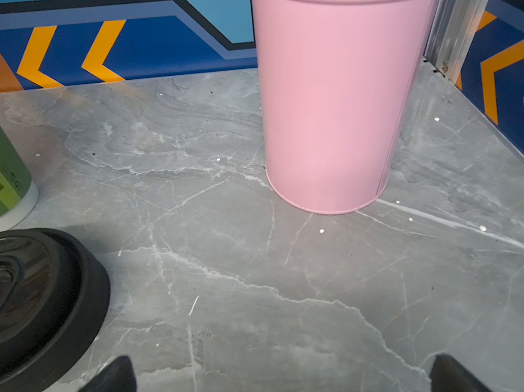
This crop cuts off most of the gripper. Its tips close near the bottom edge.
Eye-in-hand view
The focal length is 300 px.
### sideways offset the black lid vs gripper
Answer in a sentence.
I need to move sideways to line up with the black lid, and the move is 13.9 centimeters left.

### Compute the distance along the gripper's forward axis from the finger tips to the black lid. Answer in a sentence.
Looking down the gripper's axis, the fingertips are behind the black lid by 4.4 centimeters.

